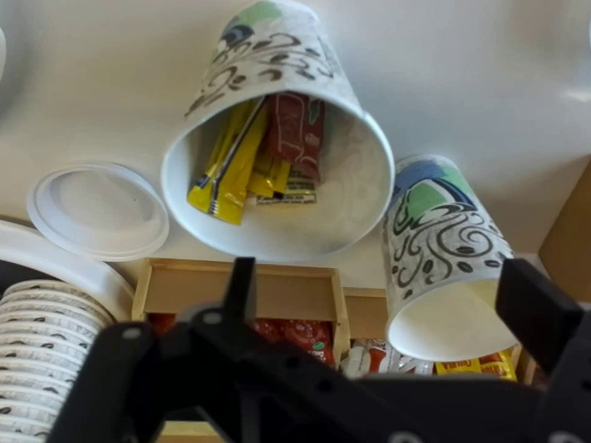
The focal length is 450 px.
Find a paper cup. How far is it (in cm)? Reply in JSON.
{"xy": [447, 251], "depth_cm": 22.8}
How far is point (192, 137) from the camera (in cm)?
18.0
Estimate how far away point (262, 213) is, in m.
0.21
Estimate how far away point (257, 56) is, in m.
0.17
